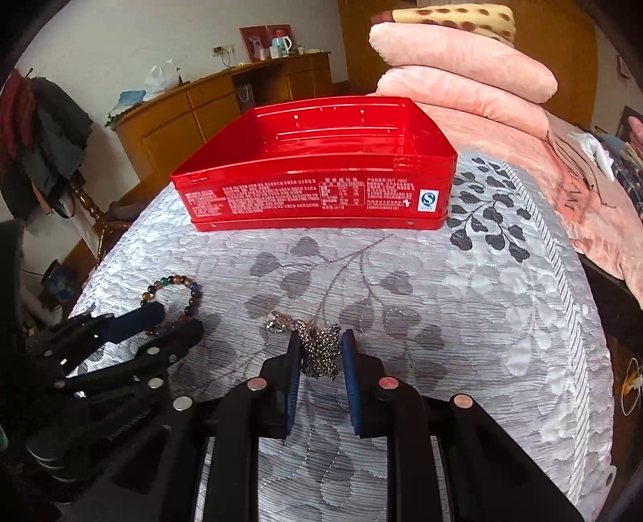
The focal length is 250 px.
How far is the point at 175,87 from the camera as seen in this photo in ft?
3.377

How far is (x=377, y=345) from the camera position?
5.42 inches

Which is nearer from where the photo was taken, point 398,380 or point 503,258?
point 398,380

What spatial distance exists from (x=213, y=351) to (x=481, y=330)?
0.174 metres

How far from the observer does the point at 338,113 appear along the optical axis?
31.0 centimetres

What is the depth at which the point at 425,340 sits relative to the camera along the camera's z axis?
13.4 centimetres

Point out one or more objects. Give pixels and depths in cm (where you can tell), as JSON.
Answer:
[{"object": "bed", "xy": [462, 305], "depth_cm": 14.4}, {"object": "bunched silver chain necklace", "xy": [319, 355]}, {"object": "bead bracelet", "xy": [177, 280]}]

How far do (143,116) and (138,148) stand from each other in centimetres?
23.0

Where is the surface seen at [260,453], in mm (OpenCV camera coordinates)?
(-33, 97, 104)

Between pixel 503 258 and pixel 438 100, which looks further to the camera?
pixel 438 100

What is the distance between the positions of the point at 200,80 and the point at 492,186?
170.1 cm

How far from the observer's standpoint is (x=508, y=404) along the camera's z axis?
0.097m

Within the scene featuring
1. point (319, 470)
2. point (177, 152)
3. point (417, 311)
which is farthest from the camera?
point (177, 152)

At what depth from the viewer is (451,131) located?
0.503 m

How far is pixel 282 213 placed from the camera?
0.199 metres

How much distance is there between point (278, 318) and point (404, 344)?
8.1 centimetres

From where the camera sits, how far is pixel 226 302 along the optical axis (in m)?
0.171

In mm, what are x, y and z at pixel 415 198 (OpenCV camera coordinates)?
(70, -56, 169)
